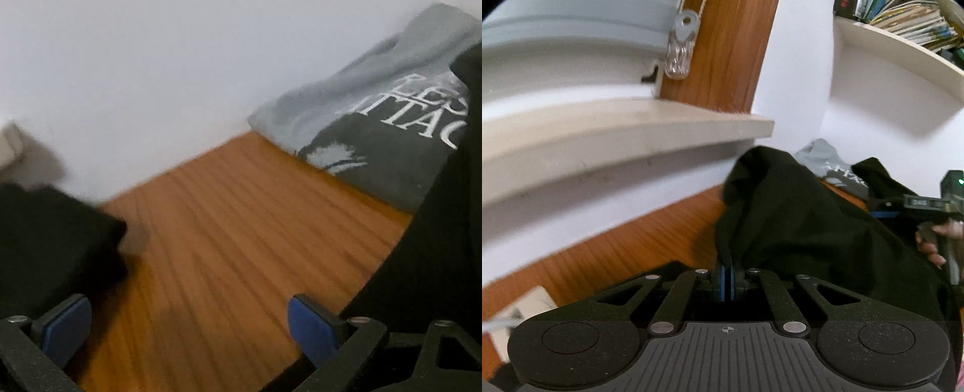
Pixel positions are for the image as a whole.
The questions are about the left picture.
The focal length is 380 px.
I'd like to know which is nearer the camera: the spot at pixel x=413, y=31 or the wooden table at x=233, y=235. The wooden table at x=233, y=235
How far off is the wooden table at x=233, y=235 from the spot at pixel x=141, y=307? 7.3 centimeters
I'd like to know which is nearer the camera: the spot at pixel x=372, y=155 or the spot at pixel x=117, y=336. The spot at pixel x=117, y=336
Which sits in front relative to the camera, the spot at pixel x=290, y=232 or the spot at pixel x=201, y=386? The spot at pixel x=201, y=386
How far away from the viewer does the spot at pixel x=141, y=307 sit? 21.1 centimeters
